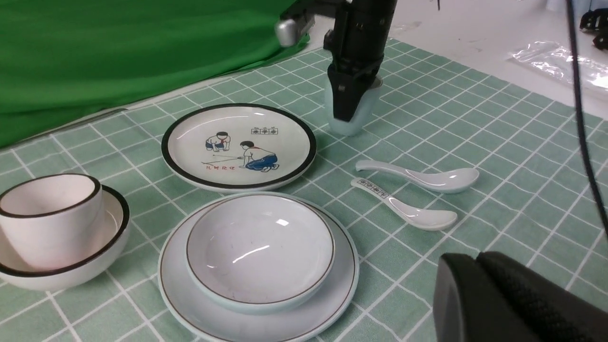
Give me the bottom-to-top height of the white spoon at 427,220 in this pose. approx. 27 millimetres
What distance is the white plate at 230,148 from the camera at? approx. 547 millimetres
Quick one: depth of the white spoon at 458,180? approx. 511 millimetres
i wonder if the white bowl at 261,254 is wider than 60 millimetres yes
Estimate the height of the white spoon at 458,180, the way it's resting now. approx. 25 millimetres
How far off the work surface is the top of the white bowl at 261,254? approx. 50 millimetres
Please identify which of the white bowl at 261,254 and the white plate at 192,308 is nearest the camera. the white plate
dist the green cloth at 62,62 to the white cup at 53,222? approx. 301 millimetres
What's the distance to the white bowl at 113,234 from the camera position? approx. 368 millimetres
